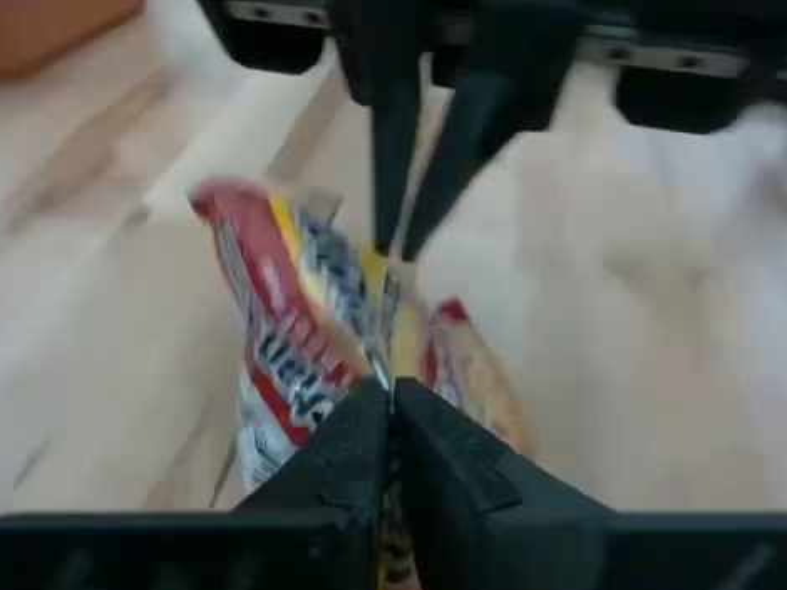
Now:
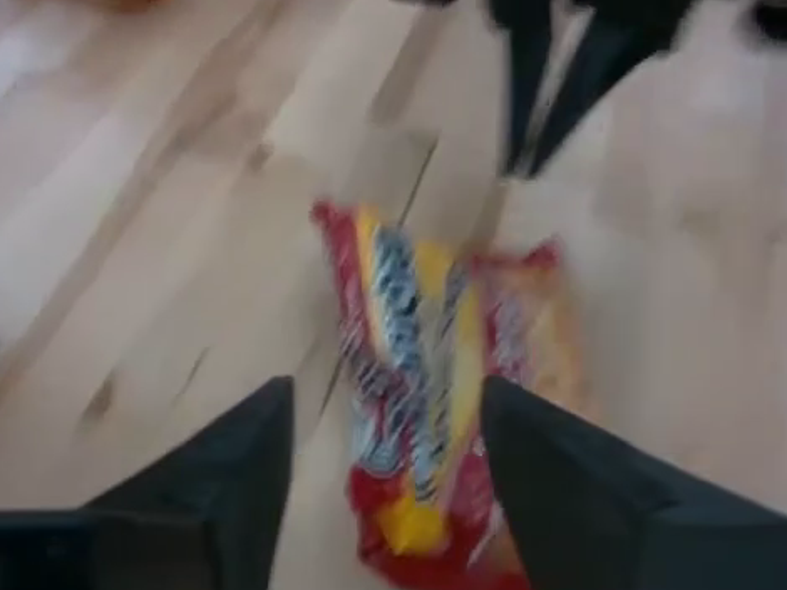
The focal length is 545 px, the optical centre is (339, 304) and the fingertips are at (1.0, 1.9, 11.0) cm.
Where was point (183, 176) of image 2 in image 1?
[37, 241]
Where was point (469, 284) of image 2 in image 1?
[405, 308]
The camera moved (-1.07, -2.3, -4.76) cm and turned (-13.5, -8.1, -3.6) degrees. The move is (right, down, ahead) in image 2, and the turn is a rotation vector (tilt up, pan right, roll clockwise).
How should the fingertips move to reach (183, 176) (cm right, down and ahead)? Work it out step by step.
In image 1: (37, 241)
Lens distortion: small
With the camera's turn undone = (37, 241) rotated by (13.5, 8.1, 3.6) degrees = (125, 97)
Disparity in y = 97 − 176 = -79 px
Pixels from centre = 97 − 304 = -207 px
Depth = (focal length × move down − pixels from centre × move ahead) ÷ disparity = (545 × (-2.3) − (-207) × (-4.76)) ÷ (-79) = (-1253.5 − 985.32) ÷ (-79) = -2238.82 ÷ (-79) = 28.3 cm
Right of the camera = (x − centre x) × depth ÷ focal length = (183 − 339) × 28.3 ÷ 545 = -8.1 cm
Down from the camera = (y − centre y) × depth ÷ focal length = (176 − 304) × 28.3 ÷ 545 = -6.6 cm
From the fingertips = (right, down, depth) − fingertips = (-8.1, -6.6, 28.3) − (1.0, 1.9, 11.0) = (-9.1, -8.5, 17.3) cm
Between the fingers? no
